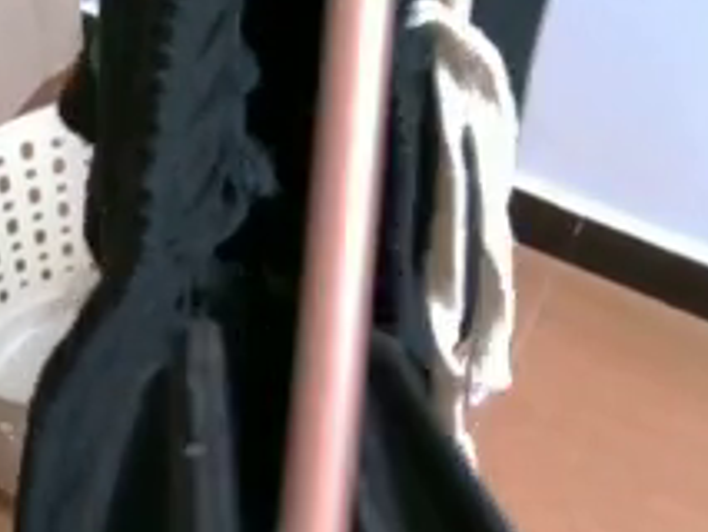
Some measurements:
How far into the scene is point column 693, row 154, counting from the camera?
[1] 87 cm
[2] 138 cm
[2] 138 cm
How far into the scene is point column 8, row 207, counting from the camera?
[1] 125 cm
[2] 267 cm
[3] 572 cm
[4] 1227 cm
[1] 125 cm
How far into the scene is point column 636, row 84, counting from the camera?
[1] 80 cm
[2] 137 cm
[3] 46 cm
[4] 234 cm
[2] 137 cm
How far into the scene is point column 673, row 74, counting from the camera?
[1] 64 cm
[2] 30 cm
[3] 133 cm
[3] 133 cm
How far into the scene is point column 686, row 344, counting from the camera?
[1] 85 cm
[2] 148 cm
[2] 148 cm
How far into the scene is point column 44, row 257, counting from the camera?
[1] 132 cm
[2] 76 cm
[1] 132 cm
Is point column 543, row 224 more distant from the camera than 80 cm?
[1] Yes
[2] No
[1] Yes
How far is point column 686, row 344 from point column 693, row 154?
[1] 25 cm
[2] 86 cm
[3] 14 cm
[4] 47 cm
[1] 25 cm
